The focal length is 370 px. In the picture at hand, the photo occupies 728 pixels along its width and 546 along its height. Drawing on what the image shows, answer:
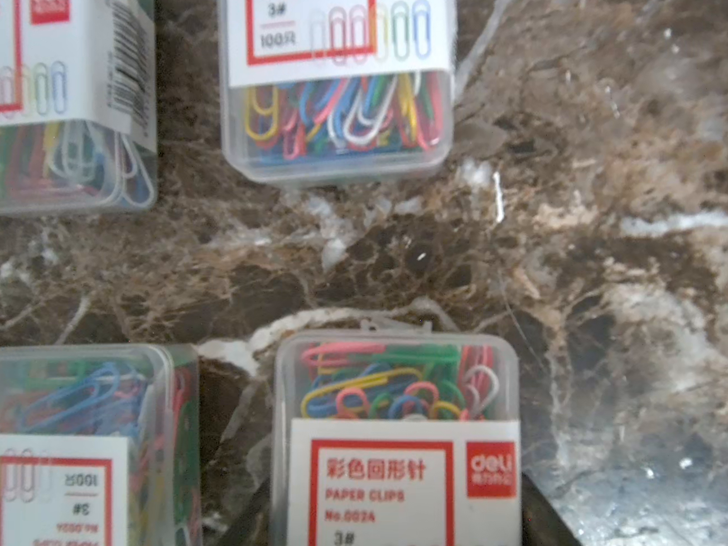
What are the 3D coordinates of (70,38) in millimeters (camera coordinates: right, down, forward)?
(-66, -50, 93)

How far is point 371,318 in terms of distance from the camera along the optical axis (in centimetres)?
10.3

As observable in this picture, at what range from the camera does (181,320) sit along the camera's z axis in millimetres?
113

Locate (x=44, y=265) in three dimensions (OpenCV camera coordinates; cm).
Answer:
(-9.6, -0.2, 12.2)

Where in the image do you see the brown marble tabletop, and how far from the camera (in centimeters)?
[674,240], 9.0 centimeters

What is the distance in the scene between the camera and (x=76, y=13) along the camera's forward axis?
0.304 feet

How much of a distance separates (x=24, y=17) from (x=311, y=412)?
108mm

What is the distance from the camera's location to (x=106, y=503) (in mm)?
87

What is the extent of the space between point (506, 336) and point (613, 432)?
3.5 cm

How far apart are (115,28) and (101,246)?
5.6cm

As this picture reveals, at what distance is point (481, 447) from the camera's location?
0.07 m

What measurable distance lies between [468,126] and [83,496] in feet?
0.41

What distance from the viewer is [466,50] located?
0.10 metres

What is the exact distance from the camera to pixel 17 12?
95 mm

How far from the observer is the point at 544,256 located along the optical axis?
95 millimetres
